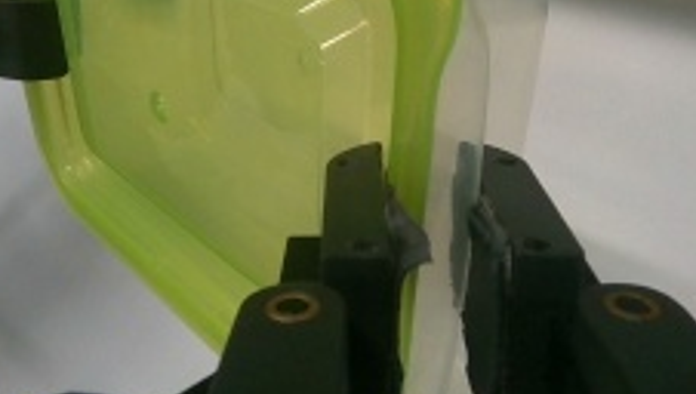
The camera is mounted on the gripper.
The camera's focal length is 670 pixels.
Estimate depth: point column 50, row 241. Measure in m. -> About 0.342 m
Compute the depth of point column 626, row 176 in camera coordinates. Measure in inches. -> About 7.7 in
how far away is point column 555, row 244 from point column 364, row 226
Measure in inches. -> About 0.9 in
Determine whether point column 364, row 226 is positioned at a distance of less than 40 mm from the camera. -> No
